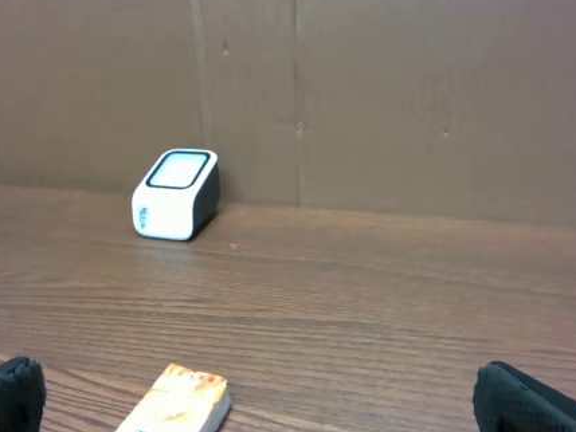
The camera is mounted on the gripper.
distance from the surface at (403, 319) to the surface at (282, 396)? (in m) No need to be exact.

0.14 m

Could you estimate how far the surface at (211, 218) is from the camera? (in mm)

624 mm

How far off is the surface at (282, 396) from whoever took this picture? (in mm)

324 mm

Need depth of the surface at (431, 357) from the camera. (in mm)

358 mm

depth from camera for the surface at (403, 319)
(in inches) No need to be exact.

16 in

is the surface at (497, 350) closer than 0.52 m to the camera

yes

